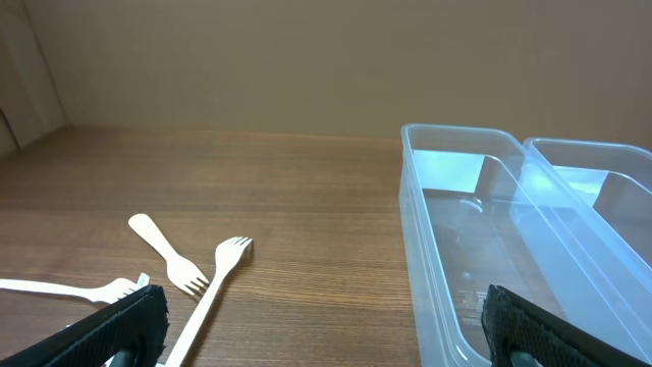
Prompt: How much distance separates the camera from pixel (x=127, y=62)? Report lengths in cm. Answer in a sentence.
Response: Measured from the camera, pixel (x=127, y=62) is 57.0 cm away.

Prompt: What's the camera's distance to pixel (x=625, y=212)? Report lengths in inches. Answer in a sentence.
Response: Pixel (x=625, y=212) lies at roughly 14.9 in from the camera.

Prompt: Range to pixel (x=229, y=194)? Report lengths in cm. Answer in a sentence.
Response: Along the camera's viewing axis, pixel (x=229, y=194) is 44.1 cm out.

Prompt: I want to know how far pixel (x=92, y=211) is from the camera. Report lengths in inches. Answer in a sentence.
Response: The distance between the lens and pixel (x=92, y=211) is 15.9 in.

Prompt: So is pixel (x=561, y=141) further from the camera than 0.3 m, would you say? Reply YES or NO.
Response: YES.

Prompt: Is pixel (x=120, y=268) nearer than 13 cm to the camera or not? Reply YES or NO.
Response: NO.

